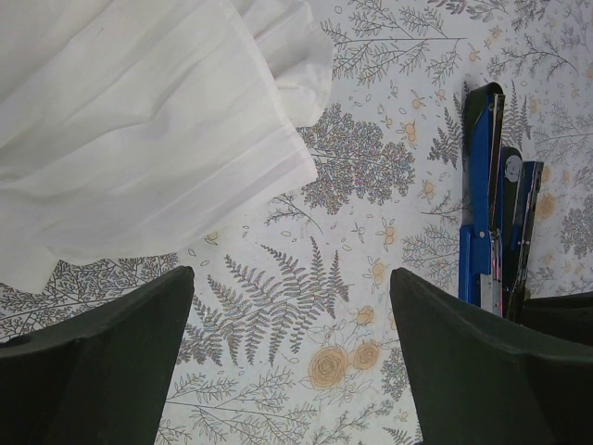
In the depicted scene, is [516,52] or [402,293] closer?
[402,293]

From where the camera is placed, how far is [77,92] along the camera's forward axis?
196 mm

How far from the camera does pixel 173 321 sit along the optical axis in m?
0.127

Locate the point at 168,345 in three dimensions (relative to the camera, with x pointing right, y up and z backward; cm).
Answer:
(-4.4, -4.0, -12.2)

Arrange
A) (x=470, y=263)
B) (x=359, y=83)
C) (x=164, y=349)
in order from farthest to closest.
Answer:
(x=470, y=263), (x=359, y=83), (x=164, y=349)

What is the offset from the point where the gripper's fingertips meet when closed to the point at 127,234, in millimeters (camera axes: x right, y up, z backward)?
(-95, 15, -58)

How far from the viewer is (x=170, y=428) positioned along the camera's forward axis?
0.266 meters

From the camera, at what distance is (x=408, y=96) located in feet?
1.069

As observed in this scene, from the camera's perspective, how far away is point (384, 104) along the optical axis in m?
0.316

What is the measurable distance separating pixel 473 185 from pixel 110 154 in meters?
0.321

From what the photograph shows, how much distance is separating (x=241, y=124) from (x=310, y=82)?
0.184ft

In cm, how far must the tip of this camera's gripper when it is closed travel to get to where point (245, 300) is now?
14.1

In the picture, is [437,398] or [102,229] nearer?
[437,398]

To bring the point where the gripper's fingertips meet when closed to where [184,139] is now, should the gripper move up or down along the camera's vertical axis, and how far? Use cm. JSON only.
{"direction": "up", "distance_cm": 7.2}

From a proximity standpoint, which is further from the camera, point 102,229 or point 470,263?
point 470,263

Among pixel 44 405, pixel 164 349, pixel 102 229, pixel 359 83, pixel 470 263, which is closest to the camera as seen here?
pixel 44 405

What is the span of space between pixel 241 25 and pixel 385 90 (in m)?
0.154

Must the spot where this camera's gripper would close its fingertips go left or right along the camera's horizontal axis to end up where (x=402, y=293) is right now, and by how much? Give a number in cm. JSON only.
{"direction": "right", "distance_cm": 4.2}

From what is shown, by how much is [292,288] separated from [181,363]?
0.331ft

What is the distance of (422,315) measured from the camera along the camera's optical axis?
11.1cm

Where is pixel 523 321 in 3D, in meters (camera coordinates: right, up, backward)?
(0.245, -0.102, -0.387)

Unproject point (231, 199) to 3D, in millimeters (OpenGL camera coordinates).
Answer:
(-45, 18, -240)

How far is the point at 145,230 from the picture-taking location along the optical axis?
0.212 metres

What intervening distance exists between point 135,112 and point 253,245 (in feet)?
0.402

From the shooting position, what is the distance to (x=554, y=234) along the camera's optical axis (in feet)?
1.453

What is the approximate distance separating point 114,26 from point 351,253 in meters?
0.233

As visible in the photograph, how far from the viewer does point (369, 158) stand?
31.5 centimetres
